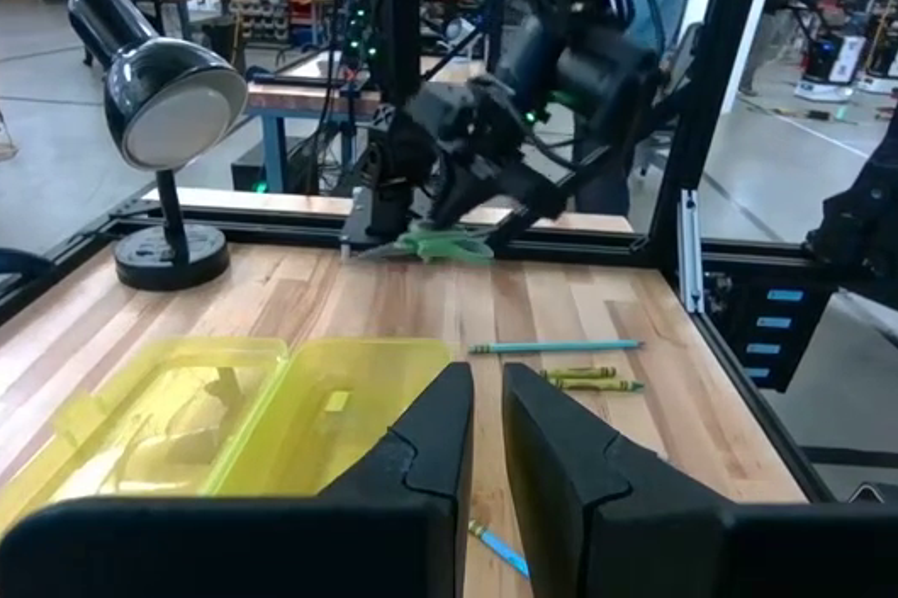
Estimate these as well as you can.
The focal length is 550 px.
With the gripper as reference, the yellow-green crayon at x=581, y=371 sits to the right.
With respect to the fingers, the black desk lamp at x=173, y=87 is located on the left.
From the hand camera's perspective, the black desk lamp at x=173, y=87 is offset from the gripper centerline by 2.5 in up.
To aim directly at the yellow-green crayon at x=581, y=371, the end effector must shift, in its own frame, down.
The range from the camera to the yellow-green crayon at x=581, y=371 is 20.8 in.
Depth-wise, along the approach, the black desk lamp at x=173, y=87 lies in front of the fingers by 14.9 in.
